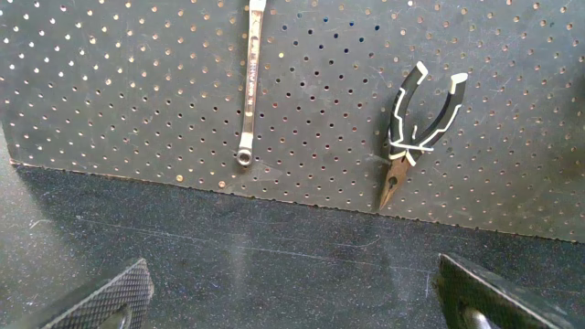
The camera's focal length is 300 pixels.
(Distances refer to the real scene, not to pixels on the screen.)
As the crow flies, point [23, 84] to point [209, 33] is 0.221 meters.
Looking through the camera, point [188, 15] is about 0.293 meters away.
The depth of point [209, 33] is 0.299 meters.
Point [23, 84] has a depth from the camera of 0.327 meters.
Between point [176, 177] and point [219, 284], the one that lies farther from the camera is point [176, 177].
The distance between the lens and point [287, 26] is 0.294 meters.
From the lens, point [255, 292] is about 0.257 meters away.
